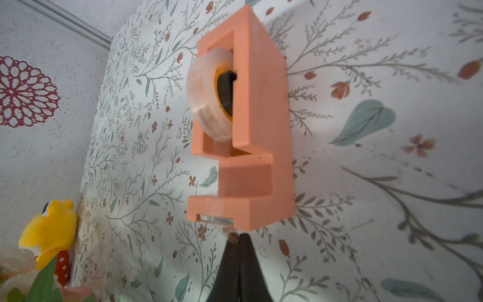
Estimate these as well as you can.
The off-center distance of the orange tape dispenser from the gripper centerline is 0.2 centimetres to the left.
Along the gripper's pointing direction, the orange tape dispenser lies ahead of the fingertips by 3.4 centimetres.
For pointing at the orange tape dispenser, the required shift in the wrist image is up.
